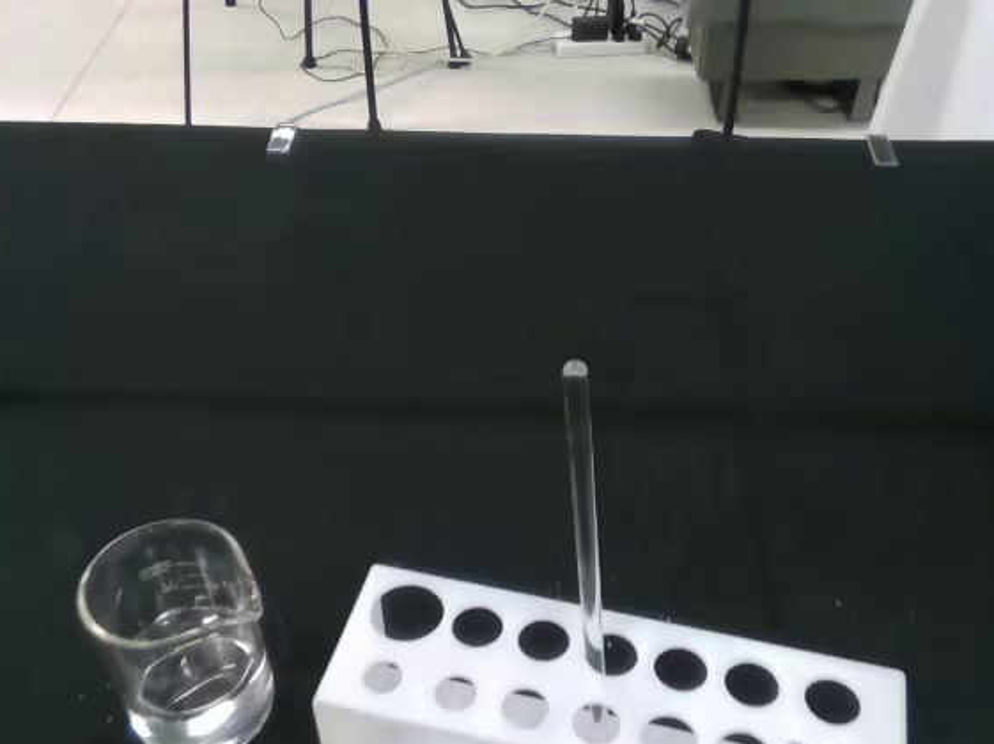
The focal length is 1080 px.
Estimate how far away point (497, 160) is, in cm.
88.3
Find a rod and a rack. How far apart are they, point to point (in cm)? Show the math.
Rod: at (582, 514), depth ~ 37.1 cm
Rack: at (612, 728), depth ~ 42.4 cm
Gap across the image ~ 8.9 cm
Depth gap = 42.4 - 37.1 = 5.3 cm
Straight-line distance = sqrt(gap across the image**2 + depth gap**2) = sqrt(8.9**2 + 5.3**2) = 10.4 cm
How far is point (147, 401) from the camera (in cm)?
67.3
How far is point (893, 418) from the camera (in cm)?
66.8
